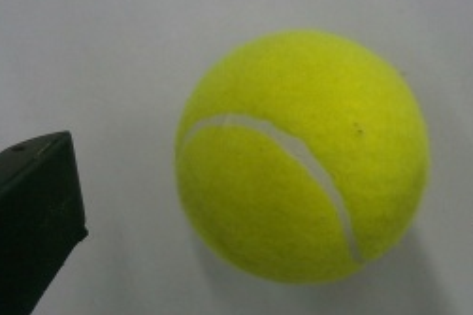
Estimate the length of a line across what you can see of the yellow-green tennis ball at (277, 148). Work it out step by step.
True span ≈ 6.1 cm
Edges: (182, 117), (419, 196)
Span in the image = √((419 − 182)² + (196 − 117)²) = 250 px
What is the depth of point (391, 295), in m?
0.139
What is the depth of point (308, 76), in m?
0.087
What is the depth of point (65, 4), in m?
0.163
